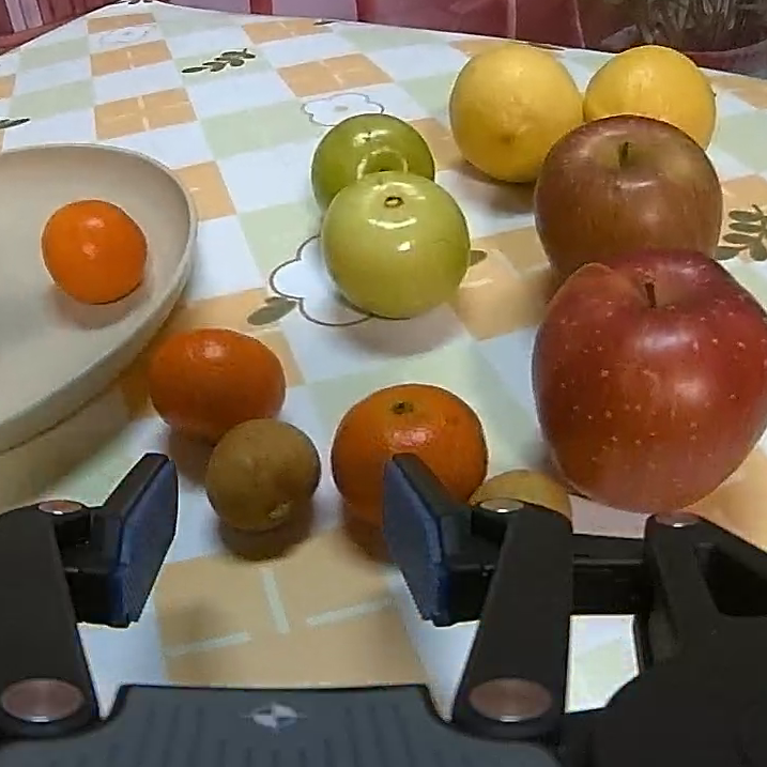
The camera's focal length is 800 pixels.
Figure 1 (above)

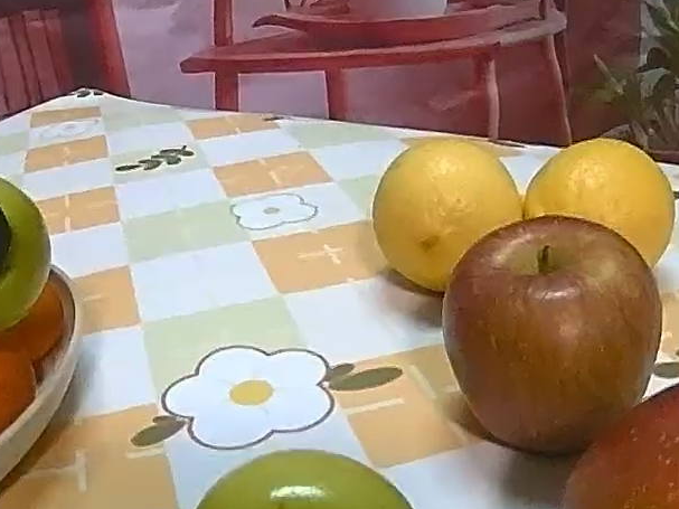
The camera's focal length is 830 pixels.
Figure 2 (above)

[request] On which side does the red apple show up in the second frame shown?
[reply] Right
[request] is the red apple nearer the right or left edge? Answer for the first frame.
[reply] Right
